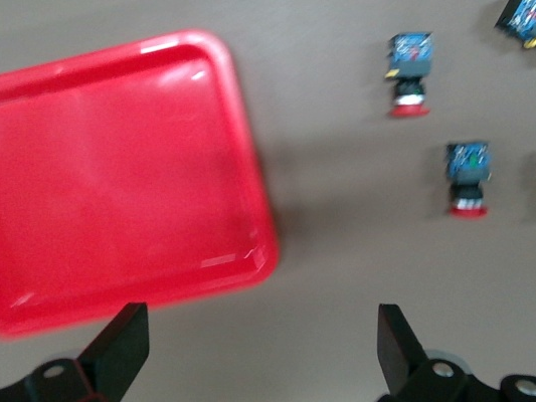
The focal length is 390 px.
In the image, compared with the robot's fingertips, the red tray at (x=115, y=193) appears higher.
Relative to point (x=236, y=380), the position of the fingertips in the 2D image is higher.
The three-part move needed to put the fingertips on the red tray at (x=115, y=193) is 6.8 inches to the left, 0.4 inches up and 9.7 inches forward.
